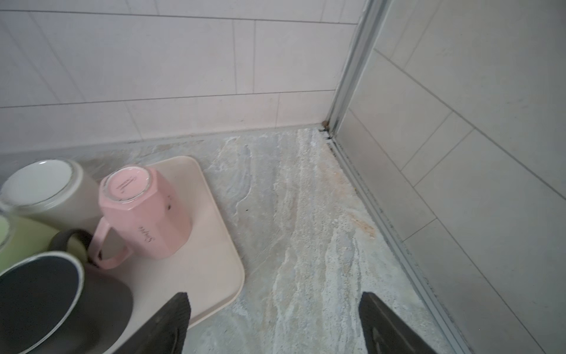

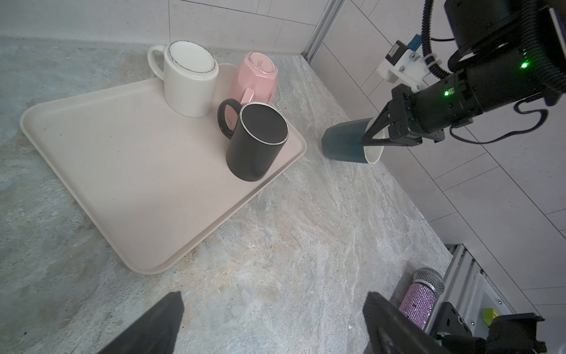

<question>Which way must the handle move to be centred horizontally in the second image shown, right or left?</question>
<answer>right</answer>
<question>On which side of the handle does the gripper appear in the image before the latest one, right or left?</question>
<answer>right</answer>
